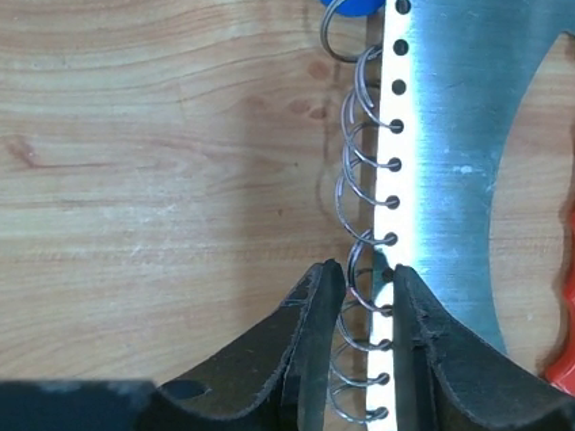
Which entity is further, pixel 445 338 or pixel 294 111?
pixel 294 111

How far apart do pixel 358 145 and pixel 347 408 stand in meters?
0.077

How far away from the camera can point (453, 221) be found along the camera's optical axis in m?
0.157

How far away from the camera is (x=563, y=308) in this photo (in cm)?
16.9

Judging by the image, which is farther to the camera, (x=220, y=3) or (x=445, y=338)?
(x=220, y=3)

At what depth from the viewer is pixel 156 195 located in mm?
160

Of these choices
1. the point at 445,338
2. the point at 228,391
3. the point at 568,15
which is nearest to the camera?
the point at 228,391

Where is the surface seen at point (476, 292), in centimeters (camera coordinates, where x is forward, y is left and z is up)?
(16.1, -5.4, -2.2)

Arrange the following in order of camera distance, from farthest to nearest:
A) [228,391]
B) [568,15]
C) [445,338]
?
[568,15] > [445,338] > [228,391]

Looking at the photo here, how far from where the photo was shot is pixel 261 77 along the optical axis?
15.6 cm

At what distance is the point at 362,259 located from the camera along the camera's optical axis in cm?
16.3

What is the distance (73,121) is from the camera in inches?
6.16

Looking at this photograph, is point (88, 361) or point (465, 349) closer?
point (465, 349)

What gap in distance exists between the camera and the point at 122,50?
0.154 metres

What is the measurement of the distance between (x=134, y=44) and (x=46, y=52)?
0.070 ft

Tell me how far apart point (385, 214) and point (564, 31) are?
0.070 metres

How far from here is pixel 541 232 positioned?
165 mm

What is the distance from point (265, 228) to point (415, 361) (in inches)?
3.24

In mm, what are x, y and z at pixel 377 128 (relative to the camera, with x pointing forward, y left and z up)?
(155, -24, 23)

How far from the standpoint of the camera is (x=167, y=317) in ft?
0.543

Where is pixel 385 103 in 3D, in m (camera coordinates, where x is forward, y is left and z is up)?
(0.149, -0.026, 0.029)

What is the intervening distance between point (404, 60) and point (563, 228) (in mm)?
70

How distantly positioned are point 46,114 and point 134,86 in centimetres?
2.3
